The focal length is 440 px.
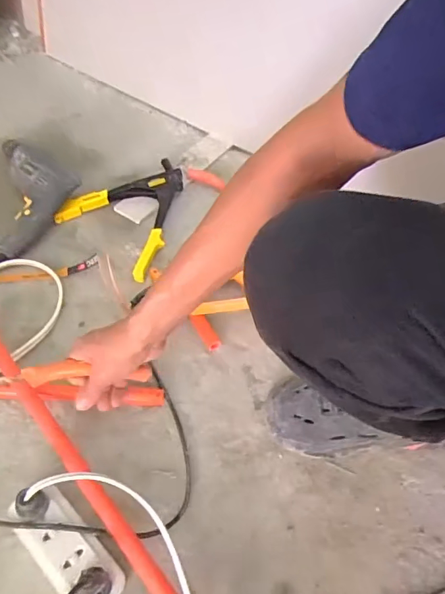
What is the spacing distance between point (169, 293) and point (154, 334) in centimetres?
5.2

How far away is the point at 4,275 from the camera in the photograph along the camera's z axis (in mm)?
729

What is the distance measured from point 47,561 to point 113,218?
0.565 metres

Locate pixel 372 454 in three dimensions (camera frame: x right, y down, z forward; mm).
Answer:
(207, 217, 610)

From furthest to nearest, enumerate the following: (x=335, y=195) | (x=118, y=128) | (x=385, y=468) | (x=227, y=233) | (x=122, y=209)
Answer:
(x=118, y=128), (x=122, y=209), (x=385, y=468), (x=227, y=233), (x=335, y=195)

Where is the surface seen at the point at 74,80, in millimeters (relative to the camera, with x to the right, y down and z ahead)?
(-386, -565, 1159)

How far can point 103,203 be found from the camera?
0.845 m

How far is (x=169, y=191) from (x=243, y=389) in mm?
429

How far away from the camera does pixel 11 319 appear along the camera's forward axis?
27.60 inches

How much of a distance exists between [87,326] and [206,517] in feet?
1.081

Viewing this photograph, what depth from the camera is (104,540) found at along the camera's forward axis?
0.501m

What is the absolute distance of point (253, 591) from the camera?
50.4 centimetres

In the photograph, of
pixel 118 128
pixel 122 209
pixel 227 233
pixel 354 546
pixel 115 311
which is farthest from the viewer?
pixel 118 128

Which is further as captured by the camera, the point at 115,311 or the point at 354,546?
the point at 115,311

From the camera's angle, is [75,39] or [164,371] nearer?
[164,371]

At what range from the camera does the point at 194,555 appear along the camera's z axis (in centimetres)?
51.5

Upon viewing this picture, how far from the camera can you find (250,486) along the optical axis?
0.570 metres

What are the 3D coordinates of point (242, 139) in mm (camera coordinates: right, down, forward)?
(67, -524, 1472)

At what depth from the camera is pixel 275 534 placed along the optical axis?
542mm

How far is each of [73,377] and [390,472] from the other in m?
0.436

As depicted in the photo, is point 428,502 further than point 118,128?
No

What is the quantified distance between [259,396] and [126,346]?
254 mm

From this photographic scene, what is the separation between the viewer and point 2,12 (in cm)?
134.3
